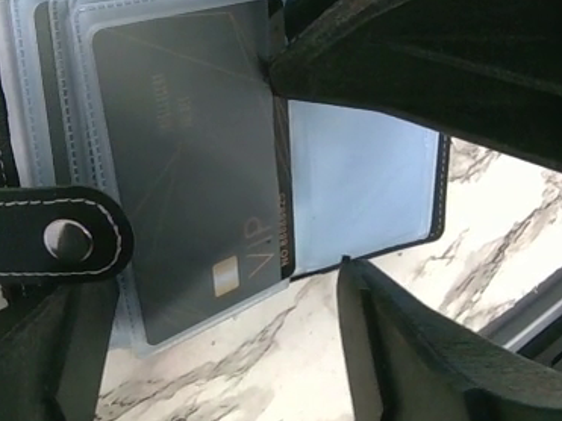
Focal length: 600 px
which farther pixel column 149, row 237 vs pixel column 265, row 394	Pixel column 265, row 394.
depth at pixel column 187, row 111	14.5 cm.
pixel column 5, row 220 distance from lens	11.8 cm.
